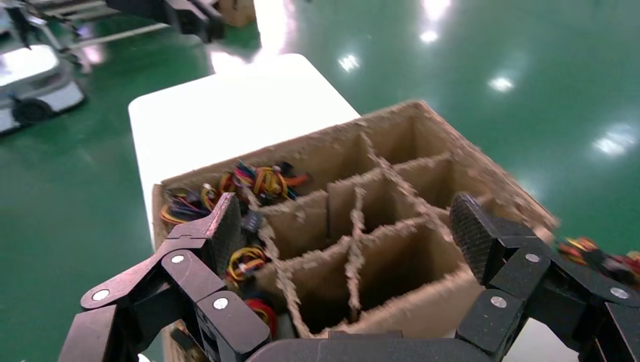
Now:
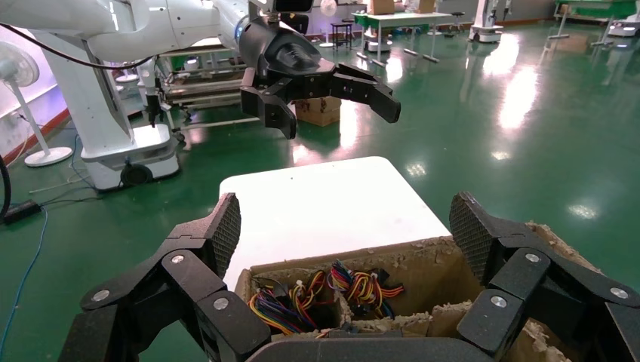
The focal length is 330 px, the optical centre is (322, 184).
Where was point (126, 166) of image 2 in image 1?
[14, 102]
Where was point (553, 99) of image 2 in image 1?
out of view
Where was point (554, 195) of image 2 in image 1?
[468, 72]
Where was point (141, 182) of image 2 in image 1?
[42, 119]
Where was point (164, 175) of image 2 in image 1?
[68, 106]
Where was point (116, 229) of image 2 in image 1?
[31, 174]
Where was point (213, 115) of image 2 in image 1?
[107, 26]
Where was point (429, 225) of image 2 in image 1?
[345, 116]
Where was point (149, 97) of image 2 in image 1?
[10, 11]
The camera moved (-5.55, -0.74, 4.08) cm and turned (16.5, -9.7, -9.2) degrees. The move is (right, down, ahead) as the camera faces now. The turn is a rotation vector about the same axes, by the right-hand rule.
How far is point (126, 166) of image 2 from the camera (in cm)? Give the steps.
In image 1: (14, 102)
Lens distortion: small
Without the rotation = (14, 102) rotated by (-16.5, 9.7, 9.2) degrees = (122, 166)
Parallax in x = 122 - 126 = -4 px, too small to triangulate
Depth ≈ 222.5 cm
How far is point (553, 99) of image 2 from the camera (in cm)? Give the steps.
In image 1: out of view, so can't triangulate
Depth ≈ 342.3 cm
